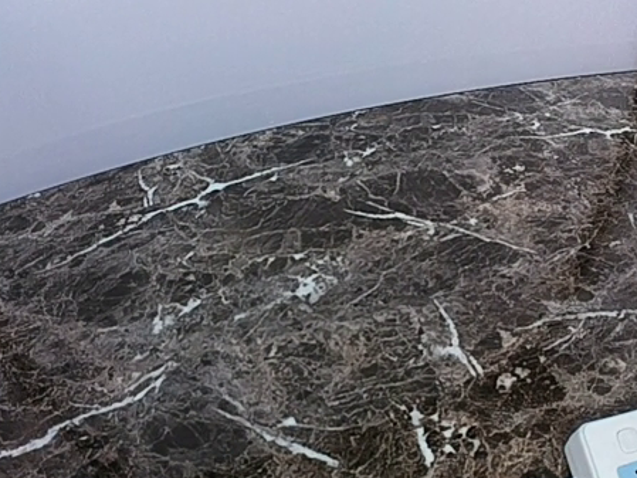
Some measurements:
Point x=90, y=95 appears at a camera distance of 47.7cm.
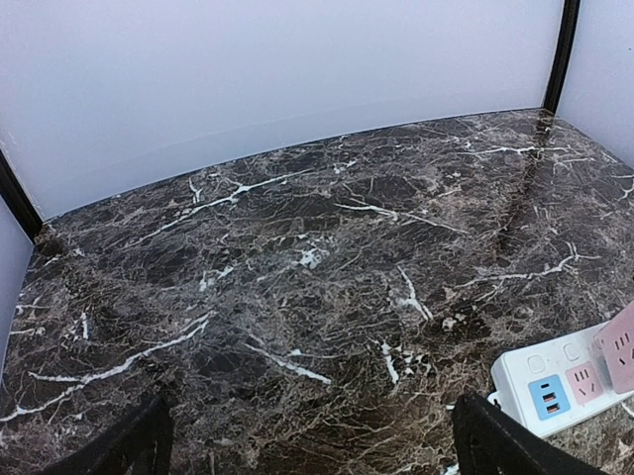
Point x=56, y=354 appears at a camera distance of 28.5cm.
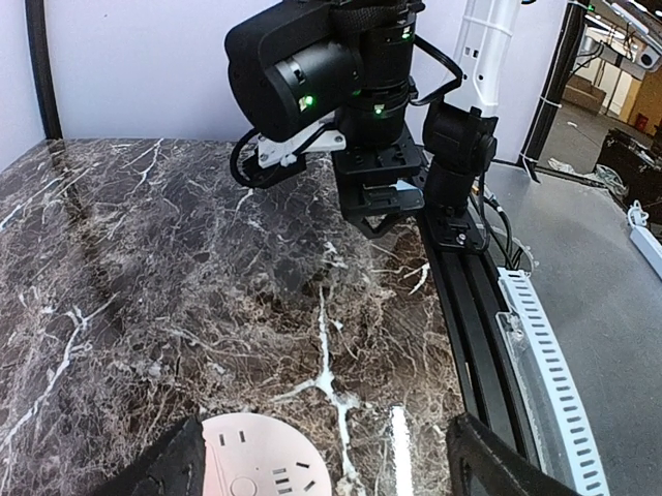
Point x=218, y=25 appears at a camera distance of 50.4cm.
